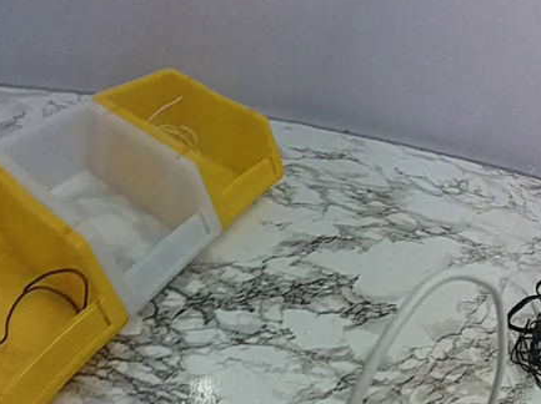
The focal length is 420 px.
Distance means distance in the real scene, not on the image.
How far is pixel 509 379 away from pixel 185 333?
320 mm

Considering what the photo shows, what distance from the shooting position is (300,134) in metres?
0.592

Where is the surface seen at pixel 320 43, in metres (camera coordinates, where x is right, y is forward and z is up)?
(0.066, 0.559, 0.223)

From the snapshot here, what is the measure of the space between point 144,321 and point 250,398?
0.102 meters

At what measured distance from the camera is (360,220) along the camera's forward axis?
48.3cm

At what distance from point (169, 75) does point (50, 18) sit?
0.672 ft

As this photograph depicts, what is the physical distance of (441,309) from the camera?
40.7 centimetres

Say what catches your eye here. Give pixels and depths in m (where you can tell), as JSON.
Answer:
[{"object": "thin dark wire", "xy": [25, 291]}, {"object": "white bin", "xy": [183, 233], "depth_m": 0.335}, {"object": "pale wire", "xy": [188, 137]}, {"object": "white cable", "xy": [501, 339]}]

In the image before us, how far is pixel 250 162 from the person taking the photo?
465 mm

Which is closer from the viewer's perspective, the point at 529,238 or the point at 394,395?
the point at 394,395

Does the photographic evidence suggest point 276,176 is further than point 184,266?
Yes

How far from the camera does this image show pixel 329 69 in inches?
23.20

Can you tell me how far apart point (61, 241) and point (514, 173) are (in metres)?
0.781

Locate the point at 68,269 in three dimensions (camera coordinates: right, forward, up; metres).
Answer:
(-0.133, 0.253, -0.043)

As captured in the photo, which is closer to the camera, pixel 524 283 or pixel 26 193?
pixel 26 193

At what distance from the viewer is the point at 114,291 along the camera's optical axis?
27.5cm

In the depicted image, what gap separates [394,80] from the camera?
2.009ft

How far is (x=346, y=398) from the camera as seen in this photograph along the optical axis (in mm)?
307
